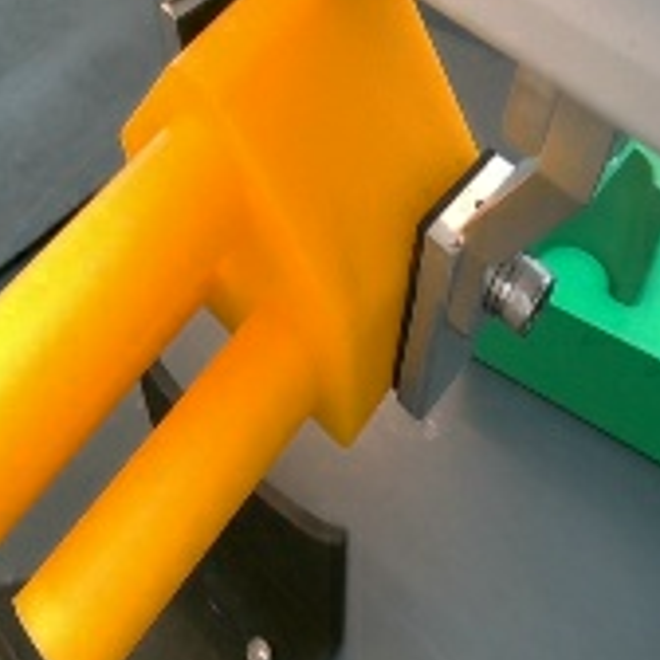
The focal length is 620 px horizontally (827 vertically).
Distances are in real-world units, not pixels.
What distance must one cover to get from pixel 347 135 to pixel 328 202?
0.036ft

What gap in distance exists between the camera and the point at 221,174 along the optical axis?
11.4 cm

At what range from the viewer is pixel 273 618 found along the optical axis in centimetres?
26.7

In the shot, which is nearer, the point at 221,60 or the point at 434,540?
the point at 221,60

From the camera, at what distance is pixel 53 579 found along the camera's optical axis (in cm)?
10.5

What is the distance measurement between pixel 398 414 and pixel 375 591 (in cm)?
7.9

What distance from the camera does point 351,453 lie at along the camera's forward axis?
0.322m

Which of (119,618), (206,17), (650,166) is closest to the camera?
(119,618)

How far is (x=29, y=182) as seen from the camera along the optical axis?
1.327 feet

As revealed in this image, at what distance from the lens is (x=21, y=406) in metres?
0.096

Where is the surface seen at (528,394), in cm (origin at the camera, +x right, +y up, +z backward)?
(10.8, -2.7, -34.3)

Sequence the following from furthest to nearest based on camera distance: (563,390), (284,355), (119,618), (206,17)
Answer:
(563,390)
(206,17)
(284,355)
(119,618)

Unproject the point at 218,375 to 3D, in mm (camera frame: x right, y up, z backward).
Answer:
(-23, -7, -125)

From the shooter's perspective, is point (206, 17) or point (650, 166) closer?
point (206, 17)

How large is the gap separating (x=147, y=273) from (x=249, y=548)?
0.619ft

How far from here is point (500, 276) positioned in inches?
4.64

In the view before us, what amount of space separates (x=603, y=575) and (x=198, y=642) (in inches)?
7.37

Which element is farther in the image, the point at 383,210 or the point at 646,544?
the point at 646,544

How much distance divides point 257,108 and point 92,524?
0.065 metres

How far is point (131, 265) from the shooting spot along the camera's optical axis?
0.348 feet

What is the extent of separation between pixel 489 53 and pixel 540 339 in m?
0.275

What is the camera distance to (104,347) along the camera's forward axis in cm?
10.3

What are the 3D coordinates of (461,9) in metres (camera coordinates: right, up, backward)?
(0.016, 0.030, -0.079)
